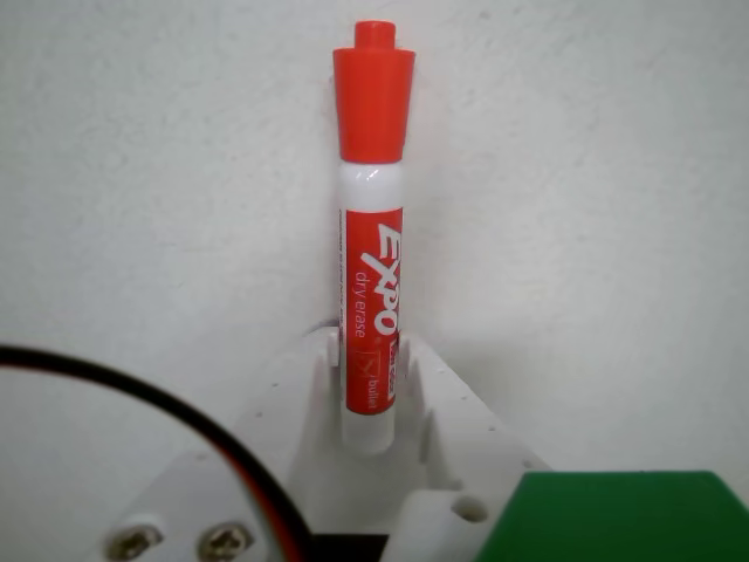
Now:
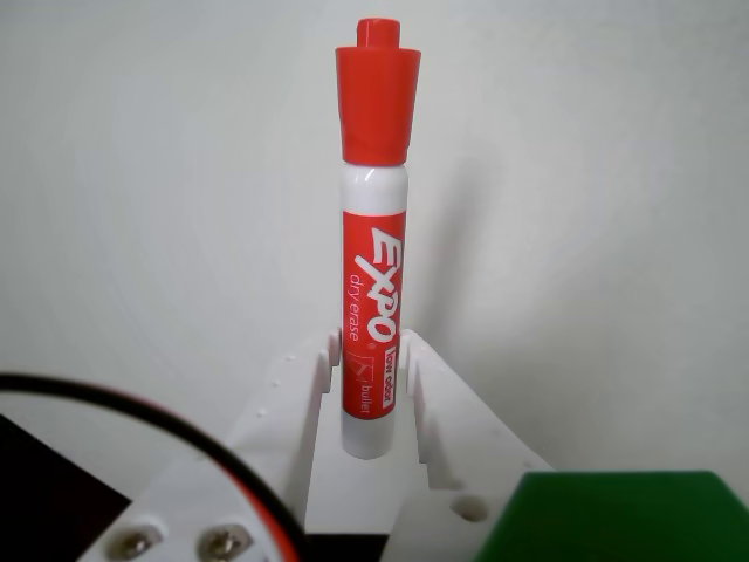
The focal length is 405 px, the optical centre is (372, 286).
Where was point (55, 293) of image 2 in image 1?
out of view
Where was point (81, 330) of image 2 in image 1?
out of view
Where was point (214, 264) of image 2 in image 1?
out of view
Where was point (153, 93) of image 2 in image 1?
out of view
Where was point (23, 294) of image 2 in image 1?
out of view
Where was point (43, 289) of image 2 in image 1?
out of view
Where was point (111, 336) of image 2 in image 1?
out of view
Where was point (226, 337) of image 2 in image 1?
out of view
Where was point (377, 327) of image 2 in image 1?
moved
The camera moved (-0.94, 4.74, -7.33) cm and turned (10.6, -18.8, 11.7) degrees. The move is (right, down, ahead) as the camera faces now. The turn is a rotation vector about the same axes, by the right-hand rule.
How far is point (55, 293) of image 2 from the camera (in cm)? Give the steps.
Same point in image 1: out of view, so can't triangulate
Estimated depth ≈ 23.4 cm
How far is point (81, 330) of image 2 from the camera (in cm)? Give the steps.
Same point in image 1: out of view, so can't triangulate
Estimated depth ≈ 23.8 cm
